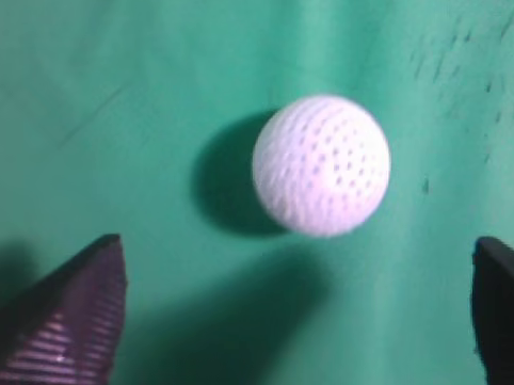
1. The white dimpled ball at (321, 162) — how wide is it in reality? Round it.
~4 cm
2. Roughly how far is the white dimpled ball at (321, 162) from the green table cloth at (139, 18) in the actual scene? Round it.
~9 cm
